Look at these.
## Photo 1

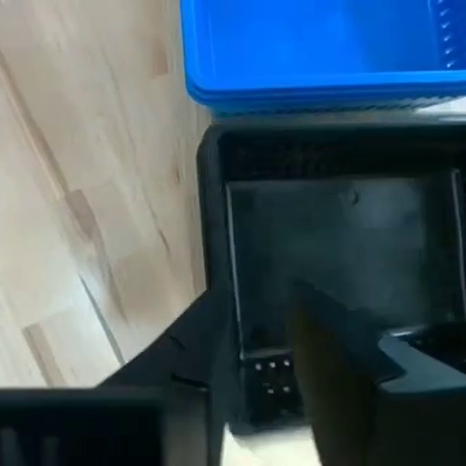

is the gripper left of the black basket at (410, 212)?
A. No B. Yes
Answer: B.
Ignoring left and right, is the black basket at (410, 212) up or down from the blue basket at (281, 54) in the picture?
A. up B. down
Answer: B.
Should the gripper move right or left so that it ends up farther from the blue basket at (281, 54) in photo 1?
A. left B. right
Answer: A.
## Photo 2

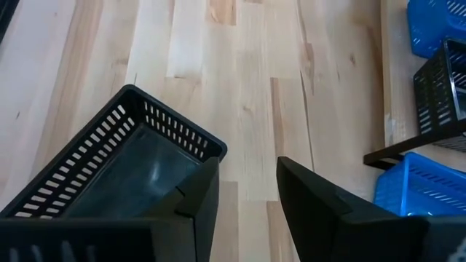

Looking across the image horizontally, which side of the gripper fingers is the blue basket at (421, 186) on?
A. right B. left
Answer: A.
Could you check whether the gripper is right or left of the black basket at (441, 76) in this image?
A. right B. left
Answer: B.
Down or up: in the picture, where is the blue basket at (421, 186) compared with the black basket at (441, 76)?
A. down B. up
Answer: A.
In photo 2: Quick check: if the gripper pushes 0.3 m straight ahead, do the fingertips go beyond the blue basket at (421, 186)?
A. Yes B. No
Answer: A.
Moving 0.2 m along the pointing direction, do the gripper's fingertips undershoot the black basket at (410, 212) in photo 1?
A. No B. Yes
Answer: A.
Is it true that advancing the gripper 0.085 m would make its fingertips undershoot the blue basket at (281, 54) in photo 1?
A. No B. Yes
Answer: B.
